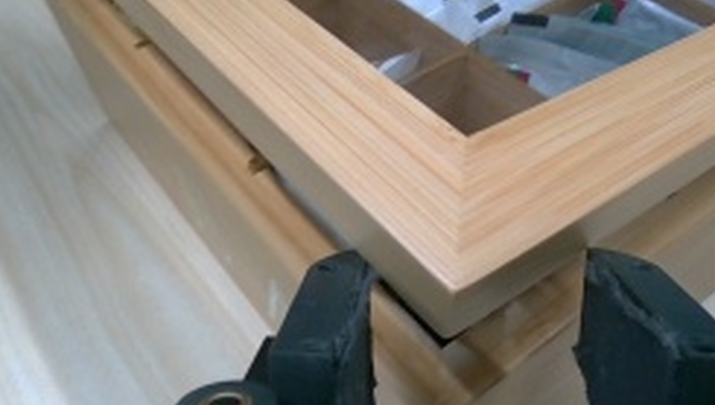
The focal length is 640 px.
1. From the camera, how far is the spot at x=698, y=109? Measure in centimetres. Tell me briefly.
From the lens, the spot at x=698, y=109 is about 11.9 cm away.
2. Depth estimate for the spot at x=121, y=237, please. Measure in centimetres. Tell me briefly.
In this image, the depth of the spot at x=121, y=237 is roughly 25.1 cm.
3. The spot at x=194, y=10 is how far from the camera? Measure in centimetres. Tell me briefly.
The distance between the lens and the spot at x=194, y=10 is 15.8 cm.
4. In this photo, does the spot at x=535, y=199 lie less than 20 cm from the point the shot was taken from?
Yes.
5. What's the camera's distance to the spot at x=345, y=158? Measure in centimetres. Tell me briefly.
In this image, the depth of the spot at x=345, y=158 is roughly 10.3 cm.
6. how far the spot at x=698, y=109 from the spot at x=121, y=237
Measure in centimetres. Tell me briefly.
The real-world distance between the spot at x=698, y=109 and the spot at x=121, y=237 is approximately 20.7 cm.
